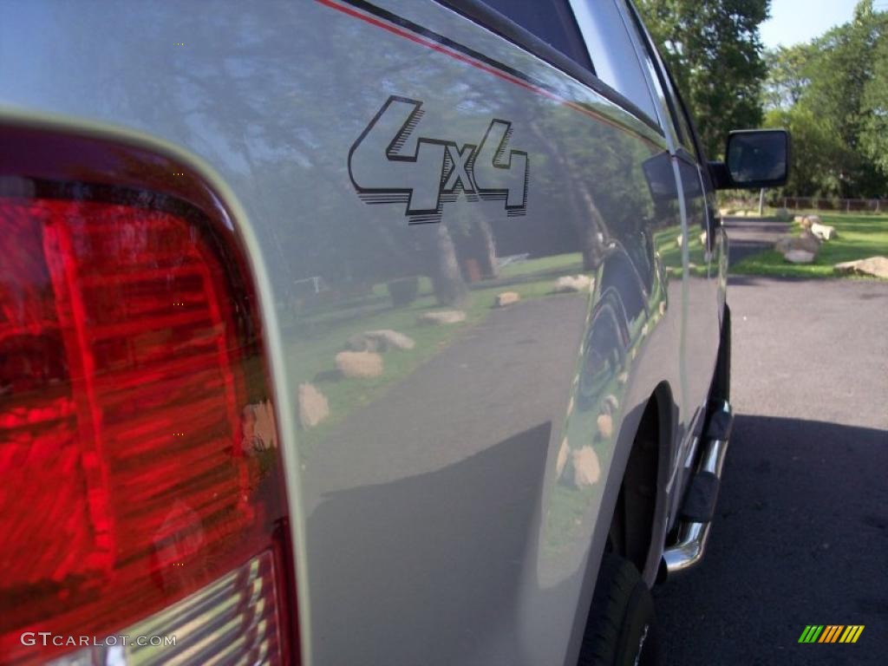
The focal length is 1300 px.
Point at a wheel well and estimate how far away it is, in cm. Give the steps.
Position in the image: (641, 484)
Edge pixels: (627, 558), (661, 386)
Span in the image = sqrt((661 - 627)^2 + (558 - 386)^2) = 175 px
Real span ≈ 40.2 cm
Distance from the camera = focal length * real span / span in the image = 1300 * 40.2 / 175 = 298.6 cm
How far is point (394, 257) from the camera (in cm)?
158.6
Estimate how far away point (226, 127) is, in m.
1.373
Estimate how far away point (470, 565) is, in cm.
175.5
